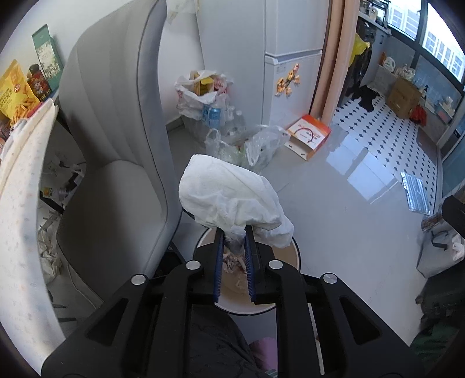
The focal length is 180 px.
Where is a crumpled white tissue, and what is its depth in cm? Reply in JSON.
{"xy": [232, 195], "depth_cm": 12.0}
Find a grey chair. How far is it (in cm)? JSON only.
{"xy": [116, 145], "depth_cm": 46.5}
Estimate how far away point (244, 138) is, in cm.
89.8
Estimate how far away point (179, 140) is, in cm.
112.7
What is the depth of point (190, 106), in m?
0.844
